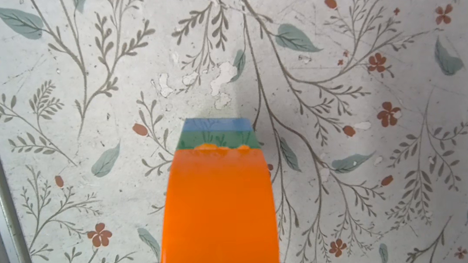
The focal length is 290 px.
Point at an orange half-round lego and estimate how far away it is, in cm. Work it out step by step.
Position in the image: (220, 255)
Edge pixels: (161, 254), (278, 254)
Apparent size = 278 - 161 = 117 px
Physical size ~ 3.1 cm
Depth = focal length * physical size / apparent size = 290 * 3.1 / 117 = 7.7 cm
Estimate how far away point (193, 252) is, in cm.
7.7
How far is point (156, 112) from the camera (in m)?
0.203
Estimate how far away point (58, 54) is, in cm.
19.2
